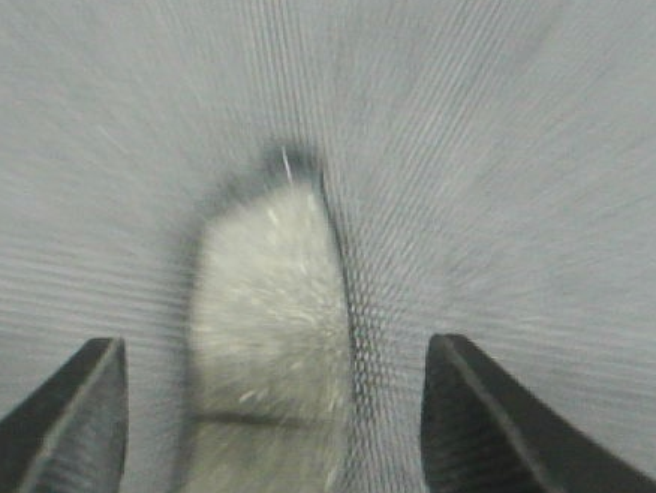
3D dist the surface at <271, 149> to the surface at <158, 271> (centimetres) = 4.3
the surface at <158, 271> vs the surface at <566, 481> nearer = surface at <566, 481>
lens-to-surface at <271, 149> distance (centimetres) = 18.9
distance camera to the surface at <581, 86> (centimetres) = 19.3
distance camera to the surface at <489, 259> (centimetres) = 19.4
